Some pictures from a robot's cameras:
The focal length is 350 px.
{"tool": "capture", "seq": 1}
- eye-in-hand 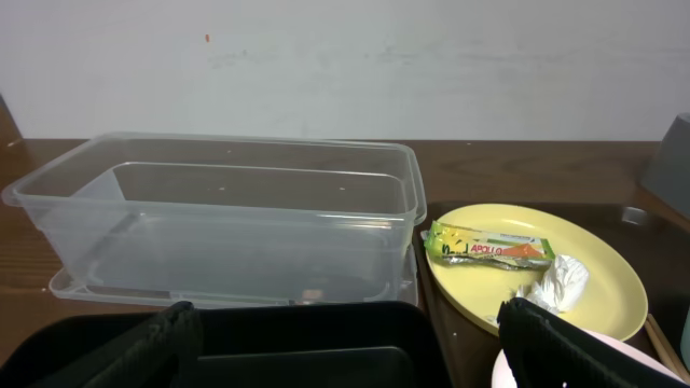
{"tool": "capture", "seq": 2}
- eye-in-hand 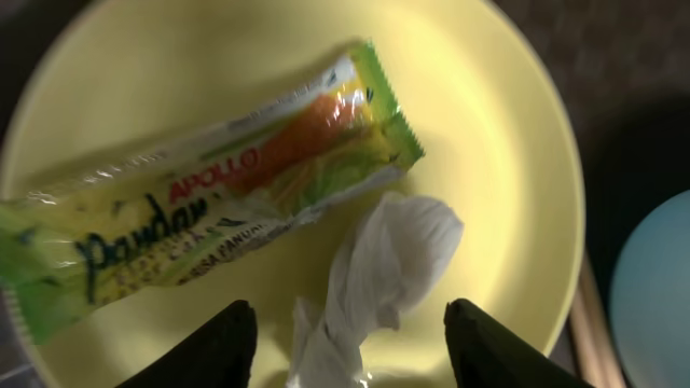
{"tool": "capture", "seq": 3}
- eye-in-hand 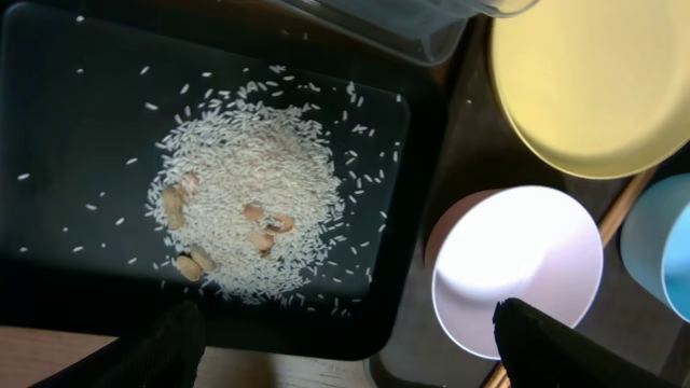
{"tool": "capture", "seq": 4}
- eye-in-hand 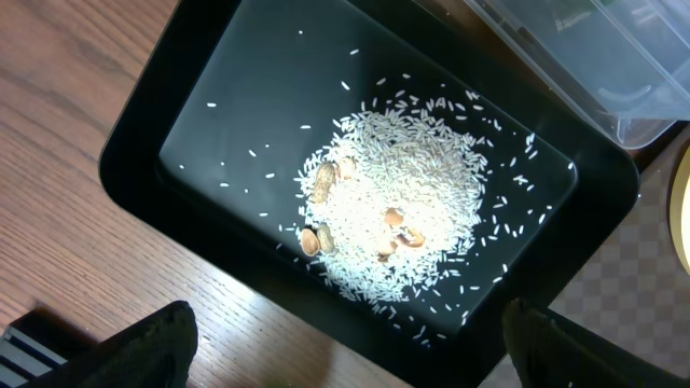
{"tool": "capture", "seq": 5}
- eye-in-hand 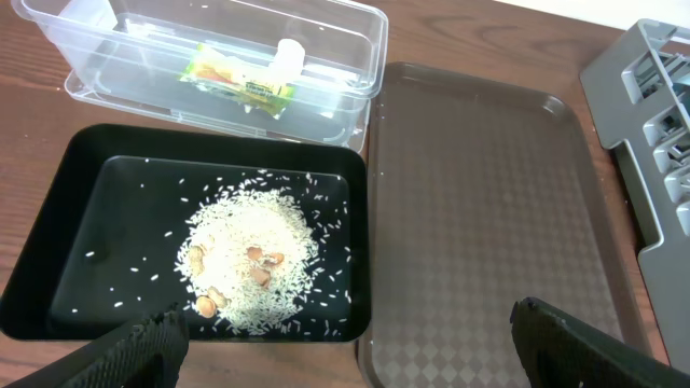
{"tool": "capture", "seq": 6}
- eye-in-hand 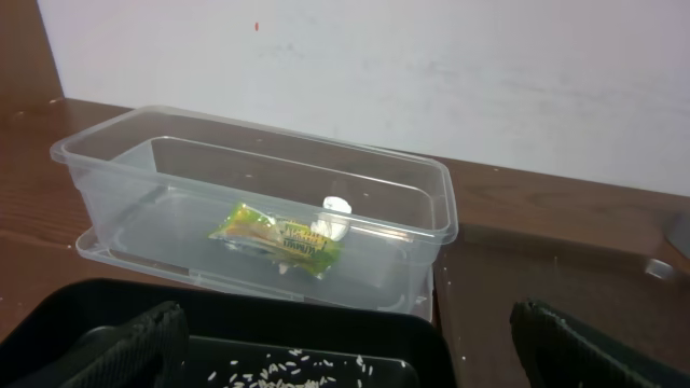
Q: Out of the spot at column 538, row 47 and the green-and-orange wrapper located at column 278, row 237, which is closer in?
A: the green-and-orange wrapper located at column 278, row 237
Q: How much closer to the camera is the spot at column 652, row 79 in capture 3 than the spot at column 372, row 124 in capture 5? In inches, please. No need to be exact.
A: 7 inches
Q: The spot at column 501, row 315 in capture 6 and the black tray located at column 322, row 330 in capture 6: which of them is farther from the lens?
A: the spot at column 501, row 315 in capture 6
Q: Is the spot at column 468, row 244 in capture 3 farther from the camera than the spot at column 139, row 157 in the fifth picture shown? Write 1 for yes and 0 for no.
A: 0
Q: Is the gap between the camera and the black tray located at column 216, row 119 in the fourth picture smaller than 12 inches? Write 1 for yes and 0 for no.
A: 1
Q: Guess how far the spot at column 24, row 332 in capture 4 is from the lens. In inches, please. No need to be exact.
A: about 10 inches
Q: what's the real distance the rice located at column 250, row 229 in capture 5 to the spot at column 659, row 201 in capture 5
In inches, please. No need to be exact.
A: about 18 inches
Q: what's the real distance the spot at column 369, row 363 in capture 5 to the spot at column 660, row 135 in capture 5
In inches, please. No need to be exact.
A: about 17 inches
